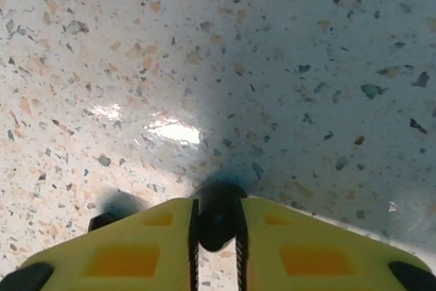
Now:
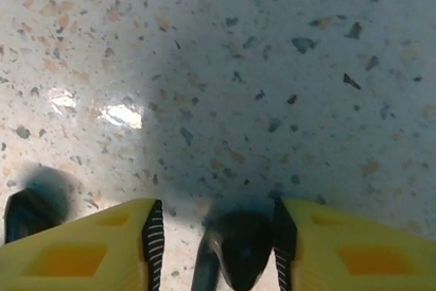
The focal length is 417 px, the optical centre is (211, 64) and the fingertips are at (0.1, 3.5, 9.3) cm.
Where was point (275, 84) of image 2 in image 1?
[343, 126]
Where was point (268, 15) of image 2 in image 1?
[339, 63]
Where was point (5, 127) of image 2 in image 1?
[88, 155]
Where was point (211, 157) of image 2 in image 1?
[280, 191]
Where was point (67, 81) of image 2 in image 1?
[147, 116]
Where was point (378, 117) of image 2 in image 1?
out of view
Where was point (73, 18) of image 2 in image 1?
[156, 61]
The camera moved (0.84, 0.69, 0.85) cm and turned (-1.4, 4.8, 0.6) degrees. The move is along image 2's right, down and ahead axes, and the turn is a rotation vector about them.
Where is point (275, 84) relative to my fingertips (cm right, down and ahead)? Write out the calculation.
Same point in image 1: (343, 126)
Lens distortion: small
Corrected for the turn = (343, 126) rotated by (1.4, -4.8, -0.6) degrees = (306, 113)
Disparity in x = 306 − 275 = 31 px
Pixels from centre = 306 − 211 = 95 px
Depth = (focal length × move right − pixels from centre × move ahead) / disparity = (417 × 0.84 − 95 × 0.85) / 31 = (350.28 − 80.75) / 31 = 269.53 / 31 = 8.7 cm
Right of the camera = (x − centre x) × depth / focal length = (275 − 211) × 8.7 / 417 = 1.3 cm
Down from the camera = (y − centre y) × depth / focal length = (84 − 64) × 8.7 / 417 = 0.4 cm
Offset = (right, down, depth) − fingertips = (1.3, 0.4, 8.7) − (0.1, 3.5, 9.3) = (1.2, -3.1, -0.6) cm
Is that point where the fingertips would close? no
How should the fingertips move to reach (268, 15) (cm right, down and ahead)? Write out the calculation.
Same point in image 1: (339, 63)
Lens distortion: small
Corrected for the turn = (339, 63) rotated by (1.4, -4.8, -0.6) degrees = (302, 52)
Disparity in y = 52 − 15 = 37 px
Pixels from centre = 52 − 64 = -12 px
Depth = (focal length × move down − pixels from centre × move ahead) / disparity = (417 × 0.69 − (-12) × 0.85) / 37 = (287.73 − (-10.2)) / 37 = 297.93 / 37 = 8.1 cm
Right of the camera = (x − centre x) × depth / focal length = (268 − 211) × 8.1 / 417 = 1.1 cm
Down from the camera = (y − centre y) × depth / focal length = (15 − 64) × 8.1 / 417 = -1.0 cm
Offset = (right, down, depth) − fingertips = (1.1, -1.0, 8.1) − (0.1, 3.5, 9.3) = (1.0, -4.5, -1.2) cm
Is that point where the fingertips would close? no
